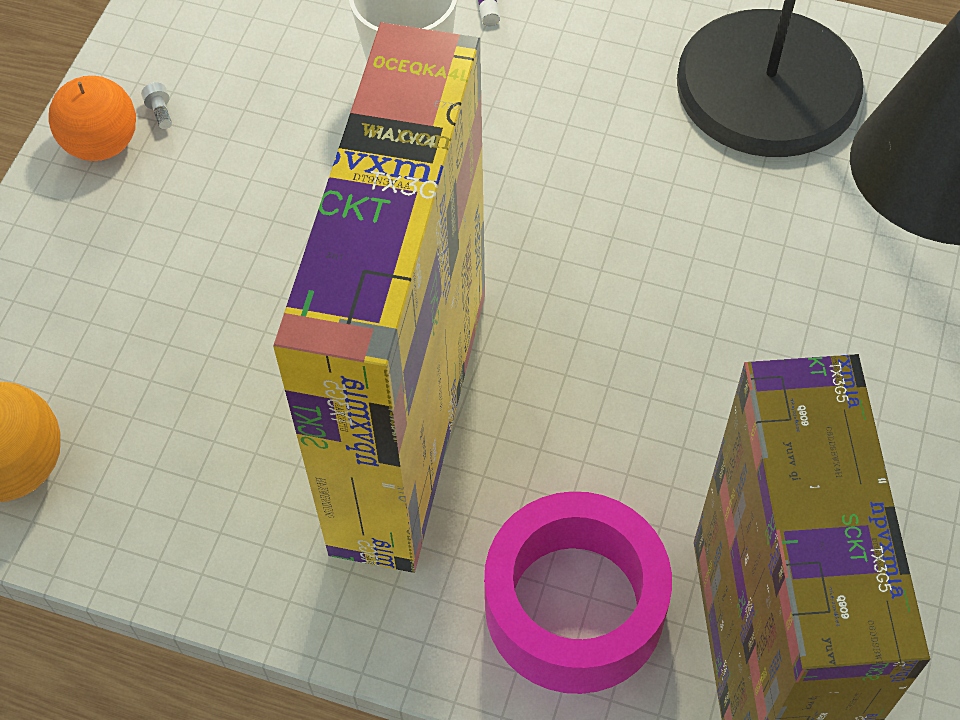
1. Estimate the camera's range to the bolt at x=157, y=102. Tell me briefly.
The bolt at x=157, y=102 lies at roughly 108.8 cm from the camera.
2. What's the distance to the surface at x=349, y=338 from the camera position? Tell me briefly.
The range from the camera to the surface at x=349, y=338 is 69.9 cm.
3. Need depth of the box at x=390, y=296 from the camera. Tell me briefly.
From the viewpoint of this photo, the box at x=390, y=296 is 71.1 cm away.
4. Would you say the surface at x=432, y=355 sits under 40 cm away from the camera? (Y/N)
N
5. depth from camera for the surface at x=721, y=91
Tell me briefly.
In this image, the depth of the surface at x=721, y=91 is roughly 108.2 cm.
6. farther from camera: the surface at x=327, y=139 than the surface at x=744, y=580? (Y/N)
Y
